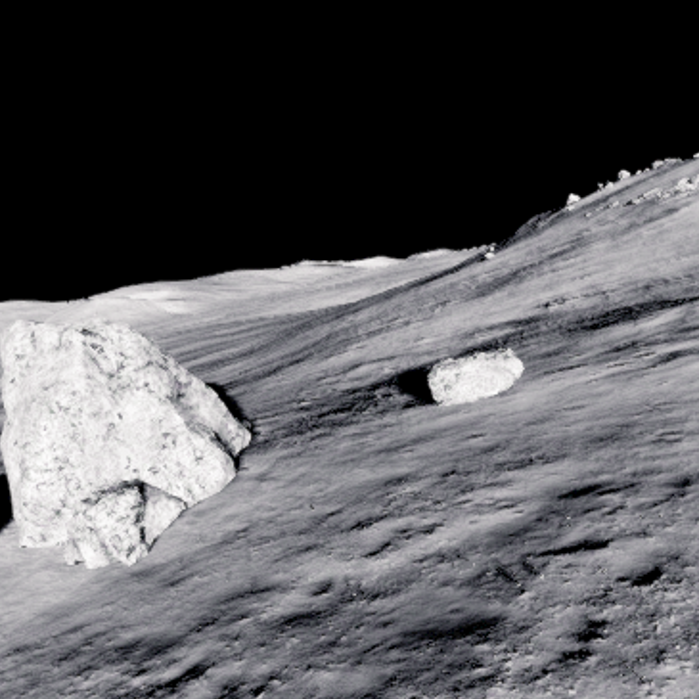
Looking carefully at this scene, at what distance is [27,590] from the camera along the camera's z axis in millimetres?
14026

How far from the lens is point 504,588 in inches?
337

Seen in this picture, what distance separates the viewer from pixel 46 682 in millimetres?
9735

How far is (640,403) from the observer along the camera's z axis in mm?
14764

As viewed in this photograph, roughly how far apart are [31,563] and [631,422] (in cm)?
1482

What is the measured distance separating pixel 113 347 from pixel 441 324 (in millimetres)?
20913

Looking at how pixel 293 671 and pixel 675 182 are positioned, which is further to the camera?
pixel 675 182

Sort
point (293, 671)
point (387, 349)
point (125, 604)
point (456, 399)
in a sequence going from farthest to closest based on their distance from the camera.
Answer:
point (387, 349)
point (456, 399)
point (125, 604)
point (293, 671)

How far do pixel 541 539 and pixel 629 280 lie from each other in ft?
80.5

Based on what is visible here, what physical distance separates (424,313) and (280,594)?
3068 centimetres

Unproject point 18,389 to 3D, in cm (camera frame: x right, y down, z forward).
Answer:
(-932, 115, 1614)

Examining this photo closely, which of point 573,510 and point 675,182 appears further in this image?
point 675,182

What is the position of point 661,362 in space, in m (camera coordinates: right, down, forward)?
(8.02, 0.33, 17.41)

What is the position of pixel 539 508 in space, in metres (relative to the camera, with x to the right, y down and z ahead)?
(3.05, 2.63, 10.81)

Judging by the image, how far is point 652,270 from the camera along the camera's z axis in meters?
32.1

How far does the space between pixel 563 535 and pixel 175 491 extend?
9358 millimetres

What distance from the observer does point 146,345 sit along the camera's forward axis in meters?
16.7

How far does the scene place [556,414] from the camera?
15310 millimetres

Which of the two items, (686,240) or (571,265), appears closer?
(686,240)

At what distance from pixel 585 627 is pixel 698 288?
22.1 m

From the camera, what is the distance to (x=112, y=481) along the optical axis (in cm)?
1452

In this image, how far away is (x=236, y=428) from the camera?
58.3 ft

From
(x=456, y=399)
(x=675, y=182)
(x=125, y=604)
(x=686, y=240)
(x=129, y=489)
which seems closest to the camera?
(x=125, y=604)
